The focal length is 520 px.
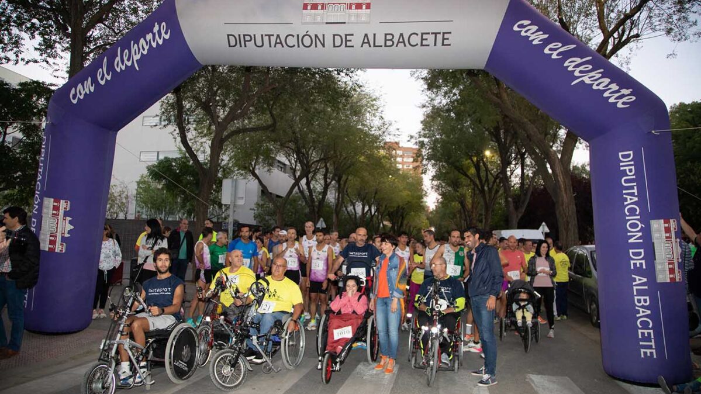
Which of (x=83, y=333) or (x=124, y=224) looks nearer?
(x=83, y=333)

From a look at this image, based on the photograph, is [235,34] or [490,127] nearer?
[235,34]

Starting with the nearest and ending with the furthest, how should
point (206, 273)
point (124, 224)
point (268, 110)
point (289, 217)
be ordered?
point (206, 273) → point (268, 110) → point (124, 224) → point (289, 217)

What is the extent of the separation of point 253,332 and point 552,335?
6329mm

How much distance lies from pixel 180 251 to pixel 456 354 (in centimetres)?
635

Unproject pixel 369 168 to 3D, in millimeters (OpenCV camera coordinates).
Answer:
(1337, -2027, 37125)

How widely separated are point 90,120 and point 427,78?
15.6m

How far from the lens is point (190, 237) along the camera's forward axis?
11180mm

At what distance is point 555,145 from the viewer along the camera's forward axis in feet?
98.8

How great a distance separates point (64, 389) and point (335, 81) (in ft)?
48.9

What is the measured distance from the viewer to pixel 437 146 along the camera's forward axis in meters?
35.0

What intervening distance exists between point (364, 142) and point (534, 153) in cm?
1616

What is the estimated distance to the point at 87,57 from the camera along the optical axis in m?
16.2

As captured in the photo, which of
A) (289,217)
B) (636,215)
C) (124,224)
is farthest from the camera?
(289,217)

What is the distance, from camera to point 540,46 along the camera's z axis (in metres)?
7.07

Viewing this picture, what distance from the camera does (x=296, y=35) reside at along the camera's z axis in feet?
25.0

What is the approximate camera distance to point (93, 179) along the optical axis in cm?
860

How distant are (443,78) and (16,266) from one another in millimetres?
15039

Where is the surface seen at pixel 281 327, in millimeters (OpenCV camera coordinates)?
(-902, 1709, 6793)

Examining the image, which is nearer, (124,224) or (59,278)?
(59,278)

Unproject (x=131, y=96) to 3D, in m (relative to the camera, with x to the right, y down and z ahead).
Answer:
(-3.48, -1.60, 8.27)

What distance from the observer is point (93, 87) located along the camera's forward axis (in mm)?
8336

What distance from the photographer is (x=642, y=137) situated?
6871mm
